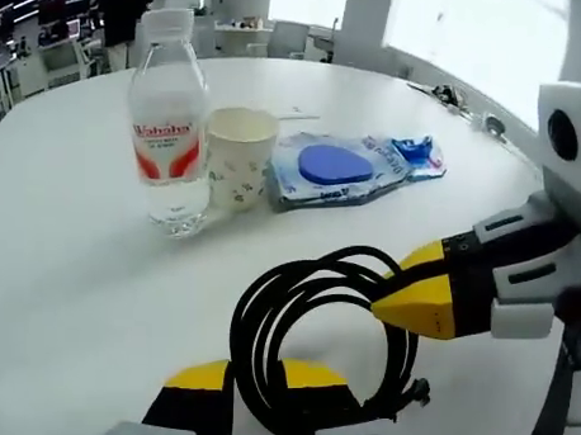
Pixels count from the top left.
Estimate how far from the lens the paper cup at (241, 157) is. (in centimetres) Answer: The paper cup at (241, 157) sits about 20.3 cm away.
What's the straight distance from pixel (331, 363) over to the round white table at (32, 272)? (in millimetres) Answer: Estimated: 264 mm.
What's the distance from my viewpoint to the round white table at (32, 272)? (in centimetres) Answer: Roughly 15.0 cm.
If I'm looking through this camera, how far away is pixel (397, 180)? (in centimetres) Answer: It's about 34.1 cm away.
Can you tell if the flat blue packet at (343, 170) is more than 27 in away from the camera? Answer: No.
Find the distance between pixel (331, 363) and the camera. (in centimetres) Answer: 16.1 cm.
